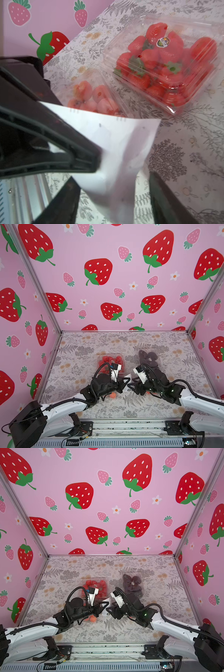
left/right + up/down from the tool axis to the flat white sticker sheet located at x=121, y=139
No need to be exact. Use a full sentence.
The planar move that aligns the end effector with the flat white sticker sheet located at x=121, y=139 is 0 cm right and 5 cm up.
